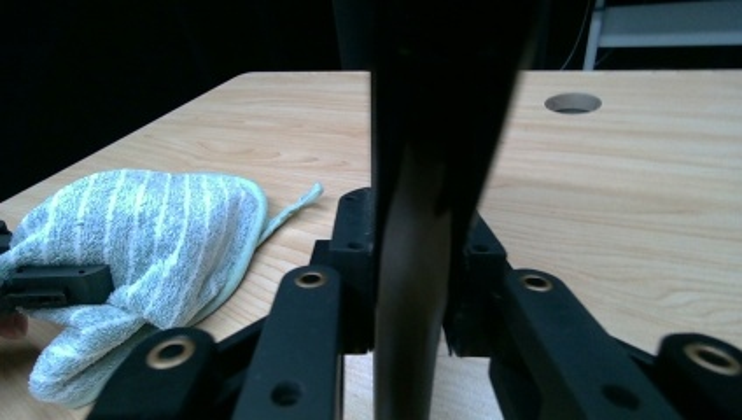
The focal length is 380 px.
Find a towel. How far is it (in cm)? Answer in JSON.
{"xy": [147, 228], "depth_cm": 21.4}
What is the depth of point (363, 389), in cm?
18.2
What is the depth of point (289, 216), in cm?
29.9
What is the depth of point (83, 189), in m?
0.212
